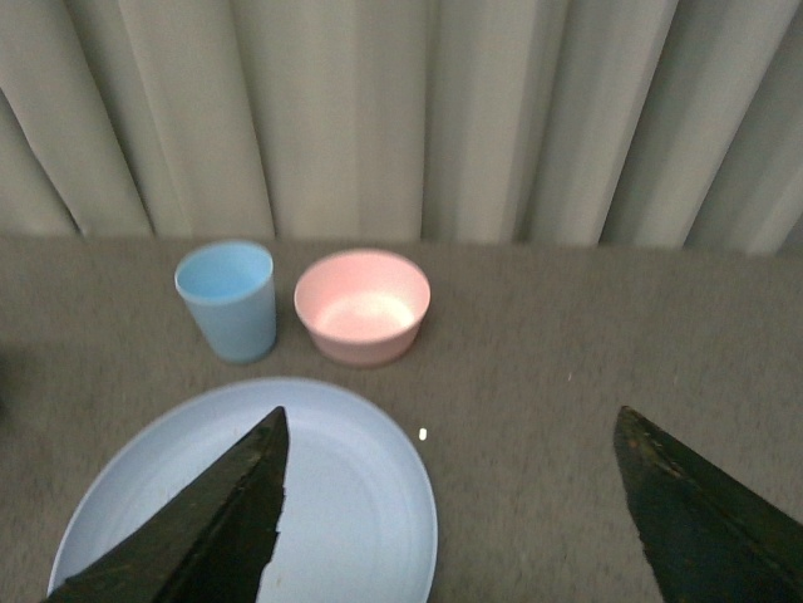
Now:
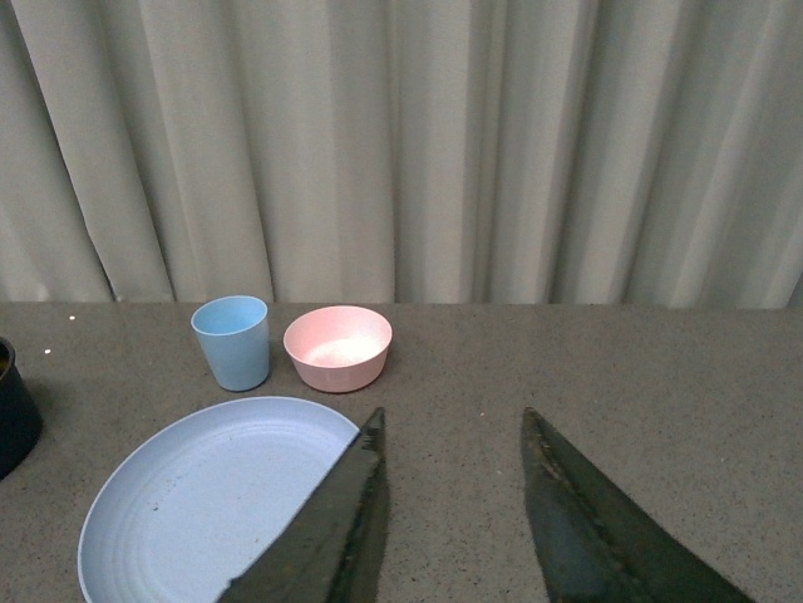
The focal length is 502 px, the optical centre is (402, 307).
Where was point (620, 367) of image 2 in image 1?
[699, 334]
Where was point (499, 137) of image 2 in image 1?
[571, 30]
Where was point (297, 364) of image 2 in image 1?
[314, 333]
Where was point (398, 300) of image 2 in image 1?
[424, 237]
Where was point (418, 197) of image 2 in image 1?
[459, 111]
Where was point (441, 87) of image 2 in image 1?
out of view
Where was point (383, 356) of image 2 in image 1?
[418, 322]
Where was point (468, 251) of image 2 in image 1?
[516, 181]
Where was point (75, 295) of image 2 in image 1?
[28, 225]
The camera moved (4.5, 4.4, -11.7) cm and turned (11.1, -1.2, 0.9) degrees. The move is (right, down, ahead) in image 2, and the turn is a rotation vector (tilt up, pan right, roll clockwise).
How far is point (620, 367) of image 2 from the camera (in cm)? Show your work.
Same point in image 1: (699, 334)
Lens distortion: small
With the camera's turn undone = (699, 334) rotated by (-11.1, 1.2, -0.9) degrees = (724, 430)
Disparity in x = 724 − 620 = 104 px
Pixels from centre = 724 − 402 = 322 px
Depth = (focal length × move right − pixels from centre × move ahead) ÷ disparity = (502 × 4.5 − 322 × (-11.7)) ÷ 104 = (2259 − (-3767.4)) ÷ 104 = 6026.4 ÷ 104 = 57.9 cm
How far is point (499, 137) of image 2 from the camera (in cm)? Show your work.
Same point in image 1: (571, 30)
Lens distortion: small
With the camera's turn undone = (571, 30) rotated by (-11.1, 1.2, -0.9) degrees = (565, 142)
Disparity in x = 565 − 499 = 66 px
Pixels from centre = 565 − 402 = 163 px
Depth = (focal length × move right − pixels from centre × move ahead) ÷ disparity = (502 × 4.5 − 163 × (-11.7)) ÷ 66 = (2259 − (-1907.1)) ÷ 66 = 4166.1 ÷ 66 = 63.1 cm
